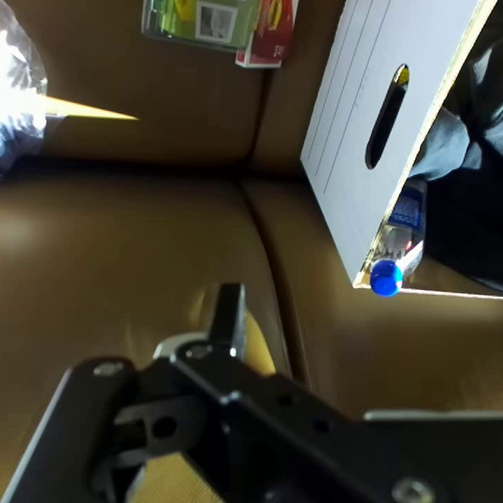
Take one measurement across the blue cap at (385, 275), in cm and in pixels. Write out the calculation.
Physical size ≈ 4.0 cm
Edge pixels: (385, 260), (385, 296)
Apparent size = 296 - 260 = 36 px
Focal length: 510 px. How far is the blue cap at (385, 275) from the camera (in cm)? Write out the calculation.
Distance = focal length * physical size / apparent size = 510 * 4.0 / 36 = 56.7 cm
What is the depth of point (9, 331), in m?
0.44
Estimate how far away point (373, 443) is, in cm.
7.8
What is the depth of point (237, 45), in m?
0.64
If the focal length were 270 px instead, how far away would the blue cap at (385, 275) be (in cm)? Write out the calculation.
Distance = focal length * physical size / apparent size = 270 * 4.0 / 36 = 30.0 cm
